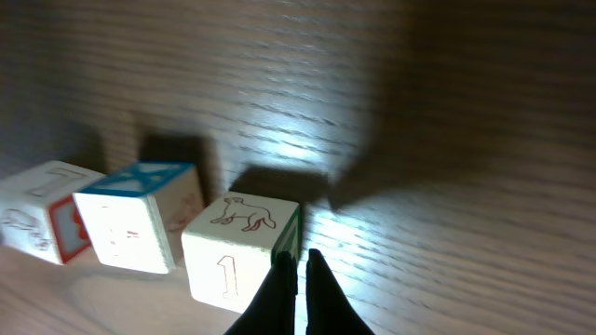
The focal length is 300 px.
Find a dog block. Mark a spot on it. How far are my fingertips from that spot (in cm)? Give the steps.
Where the fingertips would meet: pixel (294, 277), depth ≈ 9.5 cm
Dog block: pixel (247, 228), depth ≈ 9.7 cm
Ahead = object depth - fingertip depth = 9.7 - 9.5 = 0.2 cm
Right of the fingertips ≈ -1.5 cm
Down from the fingertips ≈ -1.5 cm
Total distance = sqrt(ahead^2 + right^2 + down^2) = sqrt(0.2^2 + (-1.5)^2 + (-1.5)^2) = 2.1 cm
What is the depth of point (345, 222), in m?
0.108
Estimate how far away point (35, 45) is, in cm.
11.8
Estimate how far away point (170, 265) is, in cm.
10.5
